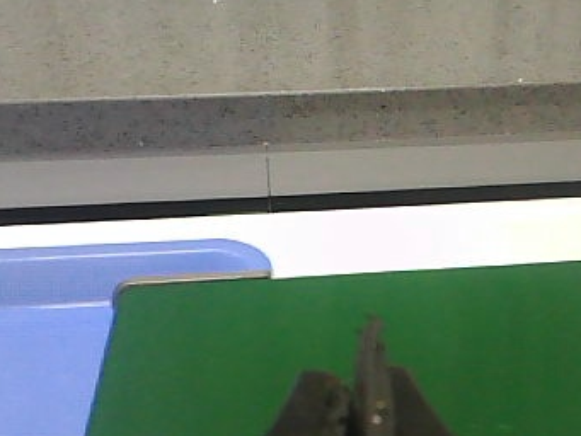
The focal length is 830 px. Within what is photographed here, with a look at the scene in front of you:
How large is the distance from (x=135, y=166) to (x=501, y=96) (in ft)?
0.86

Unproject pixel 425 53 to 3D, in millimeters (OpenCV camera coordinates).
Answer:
(100, -122, 615)

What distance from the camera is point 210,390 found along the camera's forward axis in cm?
36.8

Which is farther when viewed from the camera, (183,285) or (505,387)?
(183,285)

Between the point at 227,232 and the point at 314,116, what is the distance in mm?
103

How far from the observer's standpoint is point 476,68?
0.59m

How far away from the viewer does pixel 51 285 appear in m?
0.53

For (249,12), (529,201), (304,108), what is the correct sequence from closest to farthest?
(304,108) → (529,201) → (249,12)

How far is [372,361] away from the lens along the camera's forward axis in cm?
11.0

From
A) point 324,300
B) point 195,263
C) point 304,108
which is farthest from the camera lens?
point 304,108

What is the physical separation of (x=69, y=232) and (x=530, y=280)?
0.34m

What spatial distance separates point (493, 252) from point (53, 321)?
0.29 meters

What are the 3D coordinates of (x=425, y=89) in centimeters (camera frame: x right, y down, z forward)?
(9.2, -8.8, 56.7)

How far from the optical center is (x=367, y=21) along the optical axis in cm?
67.7

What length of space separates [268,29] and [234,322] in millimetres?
331

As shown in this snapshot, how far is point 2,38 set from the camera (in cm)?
66.7

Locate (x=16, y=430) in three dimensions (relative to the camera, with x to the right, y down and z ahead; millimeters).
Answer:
(-140, 109, 441)

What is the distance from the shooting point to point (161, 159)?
599mm

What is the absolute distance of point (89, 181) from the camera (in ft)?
2.00

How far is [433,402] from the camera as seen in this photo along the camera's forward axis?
351 millimetres

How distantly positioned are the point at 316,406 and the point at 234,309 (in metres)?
0.32

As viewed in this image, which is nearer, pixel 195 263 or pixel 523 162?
pixel 195 263

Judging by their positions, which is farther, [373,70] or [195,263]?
[373,70]
